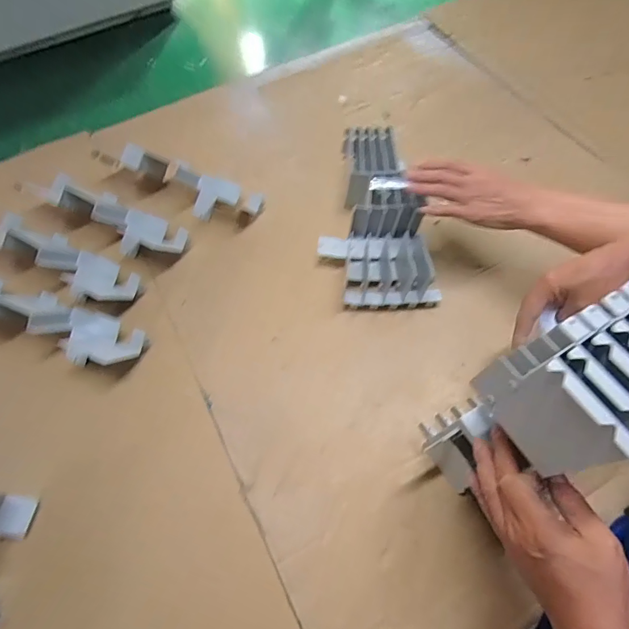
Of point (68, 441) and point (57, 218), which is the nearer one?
point (68, 441)

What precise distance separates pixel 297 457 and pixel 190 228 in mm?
455

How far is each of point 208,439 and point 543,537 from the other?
1.436 feet

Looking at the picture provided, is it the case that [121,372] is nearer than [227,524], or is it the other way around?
[227,524]

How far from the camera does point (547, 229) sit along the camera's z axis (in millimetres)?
523

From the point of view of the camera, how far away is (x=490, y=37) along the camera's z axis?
1.09 m

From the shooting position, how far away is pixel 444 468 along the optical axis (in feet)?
1.72

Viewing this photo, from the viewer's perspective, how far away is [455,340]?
24.47 inches

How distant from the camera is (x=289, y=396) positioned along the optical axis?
1.939ft

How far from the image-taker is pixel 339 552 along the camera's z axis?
496mm

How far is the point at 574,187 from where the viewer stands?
30.88 inches

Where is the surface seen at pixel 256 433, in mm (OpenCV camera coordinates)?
(-82, 169, 566)

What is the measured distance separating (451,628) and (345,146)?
740 mm

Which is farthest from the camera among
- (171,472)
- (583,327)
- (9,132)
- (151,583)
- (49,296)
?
(9,132)

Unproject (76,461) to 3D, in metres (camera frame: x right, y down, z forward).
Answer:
(-0.338, 0.209, 0.568)

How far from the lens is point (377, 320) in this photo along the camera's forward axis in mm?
636

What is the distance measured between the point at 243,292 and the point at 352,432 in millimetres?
295

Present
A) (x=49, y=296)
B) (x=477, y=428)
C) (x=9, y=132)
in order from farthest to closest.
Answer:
(x=9, y=132) → (x=49, y=296) → (x=477, y=428)

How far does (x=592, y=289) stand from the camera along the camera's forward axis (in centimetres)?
42.2

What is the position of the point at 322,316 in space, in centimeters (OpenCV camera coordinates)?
(1.3, 0.3, 64.1)

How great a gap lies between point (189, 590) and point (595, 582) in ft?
1.46

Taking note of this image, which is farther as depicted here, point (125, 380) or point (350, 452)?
point (125, 380)

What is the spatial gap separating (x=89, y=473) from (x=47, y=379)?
0.541ft
